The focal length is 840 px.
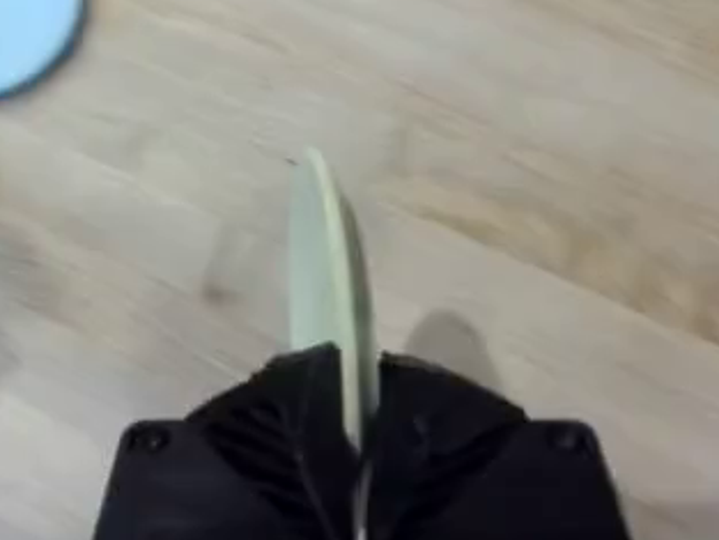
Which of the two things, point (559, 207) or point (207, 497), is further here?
point (559, 207)

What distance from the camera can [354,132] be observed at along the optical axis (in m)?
0.466

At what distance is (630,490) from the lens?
398 millimetres

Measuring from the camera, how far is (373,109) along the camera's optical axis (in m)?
0.468

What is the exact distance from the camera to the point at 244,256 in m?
0.454

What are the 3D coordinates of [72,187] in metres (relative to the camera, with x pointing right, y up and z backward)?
(-0.163, 0.047, -0.479)

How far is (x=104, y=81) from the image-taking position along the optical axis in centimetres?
49.6

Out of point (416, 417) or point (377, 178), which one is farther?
point (377, 178)

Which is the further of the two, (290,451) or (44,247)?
(44,247)

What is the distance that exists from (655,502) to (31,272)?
0.349 meters

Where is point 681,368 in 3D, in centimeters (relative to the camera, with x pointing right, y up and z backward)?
(15.7, -4.8, -41.0)

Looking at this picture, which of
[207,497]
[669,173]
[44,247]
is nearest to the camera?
[207,497]

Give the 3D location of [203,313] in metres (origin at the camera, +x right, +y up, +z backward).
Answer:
(-0.084, -0.024, -0.449)

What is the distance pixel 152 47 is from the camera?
0.498 meters

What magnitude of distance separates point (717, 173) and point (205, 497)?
371 millimetres

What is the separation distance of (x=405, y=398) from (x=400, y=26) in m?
0.356

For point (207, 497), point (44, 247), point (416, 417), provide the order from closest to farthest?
point (207, 497) → point (416, 417) → point (44, 247)

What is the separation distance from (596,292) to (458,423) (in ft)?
0.943

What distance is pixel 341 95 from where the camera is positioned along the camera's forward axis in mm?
473

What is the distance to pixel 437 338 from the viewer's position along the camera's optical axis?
1.407 feet

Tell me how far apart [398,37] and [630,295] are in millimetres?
191

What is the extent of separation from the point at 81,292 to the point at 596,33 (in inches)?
12.35

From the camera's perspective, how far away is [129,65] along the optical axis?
496 millimetres
